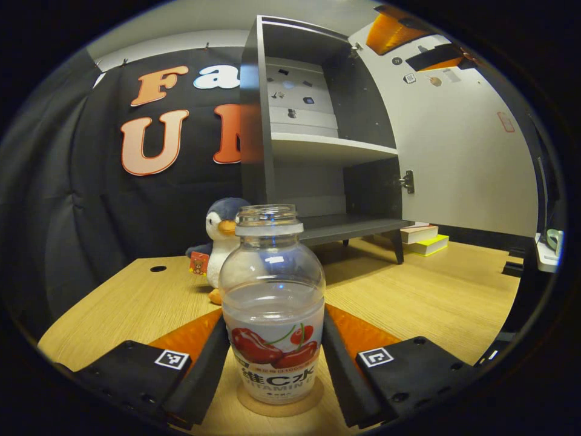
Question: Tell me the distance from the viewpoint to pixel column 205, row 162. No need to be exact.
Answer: 65 centimeters

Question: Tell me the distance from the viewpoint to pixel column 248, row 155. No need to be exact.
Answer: 44 centimeters

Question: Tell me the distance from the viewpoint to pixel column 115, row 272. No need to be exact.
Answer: 57 centimeters

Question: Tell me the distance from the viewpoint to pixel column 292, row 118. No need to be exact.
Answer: 59 centimeters

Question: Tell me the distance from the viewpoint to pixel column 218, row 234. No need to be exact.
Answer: 34 centimeters

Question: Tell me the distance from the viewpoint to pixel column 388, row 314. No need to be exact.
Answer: 27 centimeters

